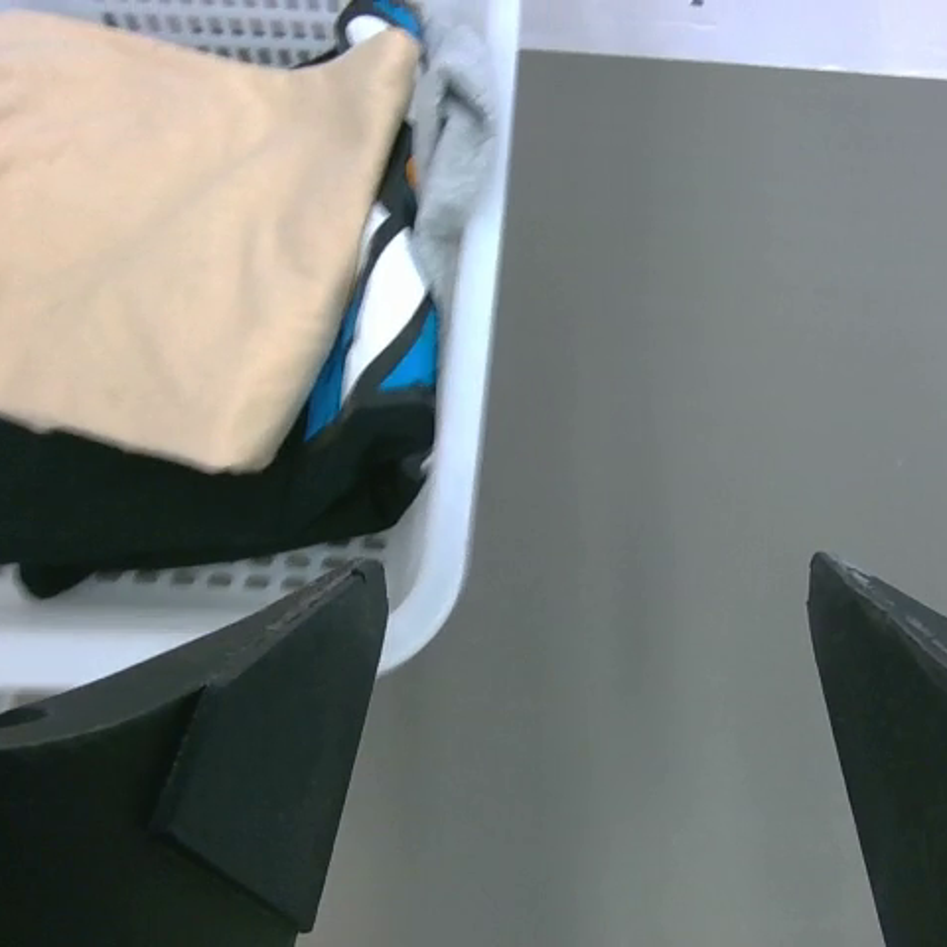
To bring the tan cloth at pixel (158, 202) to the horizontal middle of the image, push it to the right.
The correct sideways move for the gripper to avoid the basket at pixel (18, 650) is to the right.
